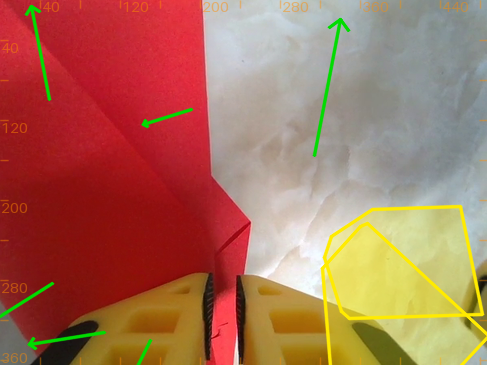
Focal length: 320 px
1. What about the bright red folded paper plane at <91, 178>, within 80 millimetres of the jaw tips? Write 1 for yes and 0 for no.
1
